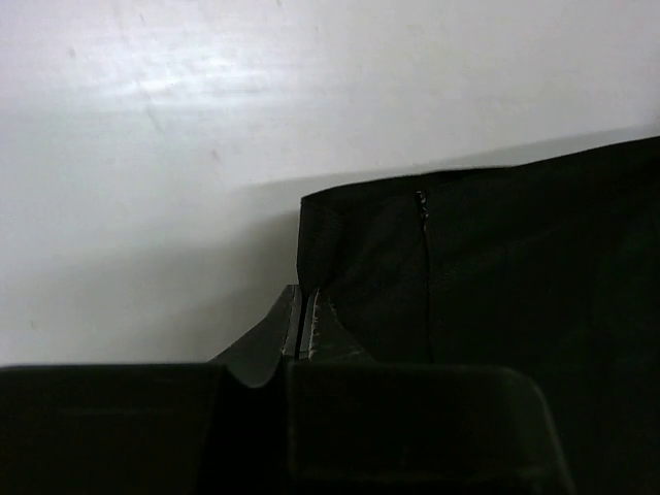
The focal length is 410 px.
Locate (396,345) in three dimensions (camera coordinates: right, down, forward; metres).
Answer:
(0.043, 0.054, 0.233)

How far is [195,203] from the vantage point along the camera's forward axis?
198 millimetres

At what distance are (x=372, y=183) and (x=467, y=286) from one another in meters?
0.088

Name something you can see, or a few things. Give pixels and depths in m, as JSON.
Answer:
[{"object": "clothing", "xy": [495, 278], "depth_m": 0.253}]

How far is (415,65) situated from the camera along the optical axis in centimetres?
22.3

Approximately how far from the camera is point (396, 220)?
0.225 meters

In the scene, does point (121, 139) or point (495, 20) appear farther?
point (495, 20)

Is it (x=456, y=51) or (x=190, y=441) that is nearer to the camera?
(x=190, y=441)

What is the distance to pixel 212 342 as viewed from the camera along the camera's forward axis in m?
0.214

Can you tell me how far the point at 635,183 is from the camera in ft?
0.922

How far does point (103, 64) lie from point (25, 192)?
66 mm

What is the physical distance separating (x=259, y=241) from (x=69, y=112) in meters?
0.102

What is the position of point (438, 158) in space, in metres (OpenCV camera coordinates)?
(0.068, -0.055, 0.237)

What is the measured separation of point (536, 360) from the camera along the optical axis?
0.885ft

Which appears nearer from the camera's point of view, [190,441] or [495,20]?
[190,441]

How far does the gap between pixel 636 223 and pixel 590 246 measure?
42 mm

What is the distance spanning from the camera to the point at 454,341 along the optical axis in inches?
9.79

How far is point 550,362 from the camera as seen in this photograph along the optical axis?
27.3cm
